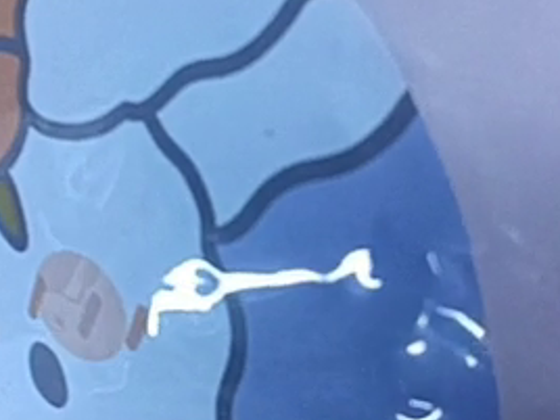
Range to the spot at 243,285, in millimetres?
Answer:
Roughly 70 mm.
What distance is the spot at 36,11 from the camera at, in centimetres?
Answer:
Roughly 7.6 cm.
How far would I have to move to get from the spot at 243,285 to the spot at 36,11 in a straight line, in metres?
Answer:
Roughly 0.039 m.
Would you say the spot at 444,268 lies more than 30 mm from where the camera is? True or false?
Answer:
True.
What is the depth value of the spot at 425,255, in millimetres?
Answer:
Roughly 60 mm.
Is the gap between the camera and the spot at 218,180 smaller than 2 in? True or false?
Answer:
False.
